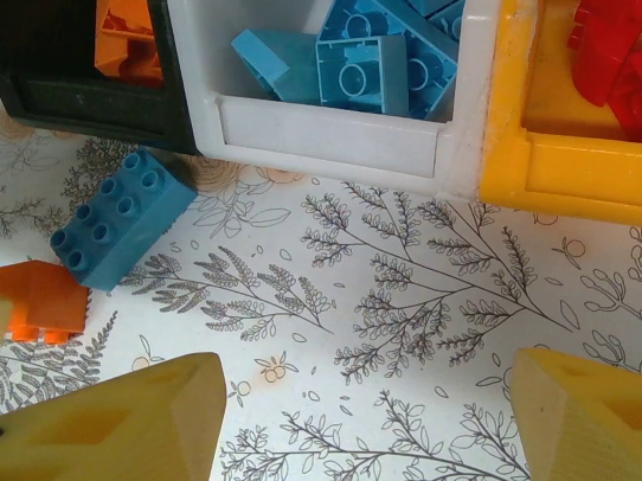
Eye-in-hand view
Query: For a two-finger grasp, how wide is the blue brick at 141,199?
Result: Around 3.6cm, I'd say.
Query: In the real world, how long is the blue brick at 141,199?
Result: Somewhere around 6.1cm.
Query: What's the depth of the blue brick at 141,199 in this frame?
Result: That's 21.4cm.
